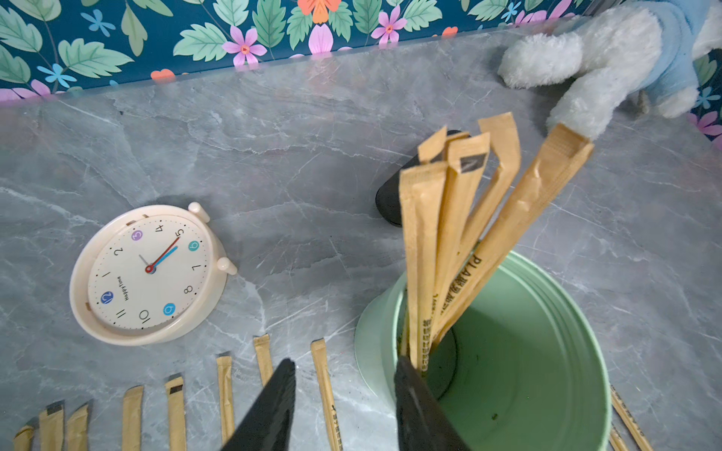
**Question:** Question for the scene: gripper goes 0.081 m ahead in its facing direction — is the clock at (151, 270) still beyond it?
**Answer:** yes

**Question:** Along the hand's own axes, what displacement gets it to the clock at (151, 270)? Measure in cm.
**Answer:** left: 19 cm, down: 5 cm, forward: 13 cm

